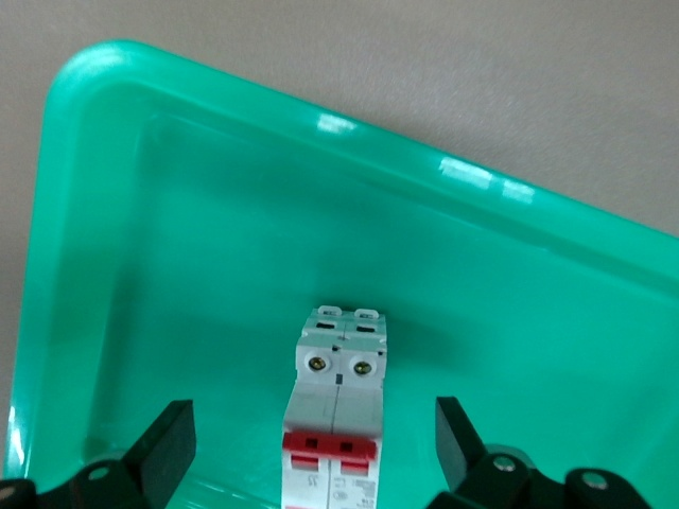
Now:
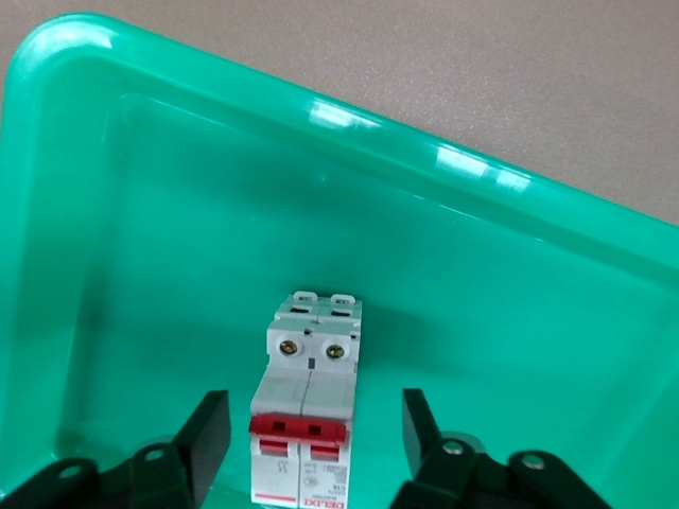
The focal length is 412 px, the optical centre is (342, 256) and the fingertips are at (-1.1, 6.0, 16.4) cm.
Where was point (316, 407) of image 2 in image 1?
[347, 424]
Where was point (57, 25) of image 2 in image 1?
[94, 52]
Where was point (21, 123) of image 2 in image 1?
[59, 145]
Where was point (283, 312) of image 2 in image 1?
[310, 327]
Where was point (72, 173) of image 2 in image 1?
[105, 191]
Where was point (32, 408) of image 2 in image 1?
[63, 416]
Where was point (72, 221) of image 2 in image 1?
[104, 234]
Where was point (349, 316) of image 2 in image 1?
[374, 332]
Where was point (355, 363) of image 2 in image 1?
[382, 379]
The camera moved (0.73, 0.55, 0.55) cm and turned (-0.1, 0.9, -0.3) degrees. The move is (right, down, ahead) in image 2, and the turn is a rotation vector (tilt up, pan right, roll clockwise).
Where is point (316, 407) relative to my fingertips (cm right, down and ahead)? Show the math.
Match in image 1: (347, 424)
Lens distortion: small
With the camera's turn undone = (347, 424) rotated by (0.1, -0.9, 0.3) degrees = (340, 423)
Disparity in x = 340 - 316 = 24 px
Pixels from centre = 340 - 342 = -2 px
Depth = (focal length · move right - pixels from centre · move ahead) / disparity = (412 · 0.73 - (-2) · 0.55) / 24 = (300.76 - (-1.1)) / 24 = 301.86 / 24 = 12.6 cm
Right of the camera = (x - centre x) · depth / focal length = (316 - 342) · 12.6 / 412 = -0.8 cm
Down from the camera = (y - centre y) · depth / focal length = (407 - 256) · 12.6 / 412 = 4.6 cm
Offset = (right, down, depth) - fingertips = (-0.8, 4.6, 12.6) - (-1.1, 6.0, 16.4) = (0.3, -1.4, -3.8) cm
Is that point where the fingertips would close? maybe
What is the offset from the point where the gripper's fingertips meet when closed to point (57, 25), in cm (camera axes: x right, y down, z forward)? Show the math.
Match in image 1: (94, 52)
Lens distortion: small
With the camera's turn undone = (94, 52) rotated by (0.1, -0.9, 0.3) degrees = (86, 48)
Disparity in x = 86 - 57 = 29 px
Pixels from centre = 86 - 342 = -256 px
Depth = (focal length · move right - pixels from centre · move ahead) / disparity = (412 · 0.73 - (-256) · 0.55) / 29 = (300.76 - (-140.8)) / 29 = 441.56 / 29 = 15.2 cm
Right of the camera = (x - centre x) · depth / focal length = (57 - 342) · 15.2 / 412 = -10.5 cm
Down from the camera = (y - centre y) · depth / focal length = (25 - 256) · 15.2 / 412 = -8.5 cm
Offset = (right, down, depth) - fingertips = (-10.5, -8.5, 15.2) - (-1.1, 6.0, 16.4) = (-9.4, -14.5, -1.2) cm
Is that point where the fingertips would close? no
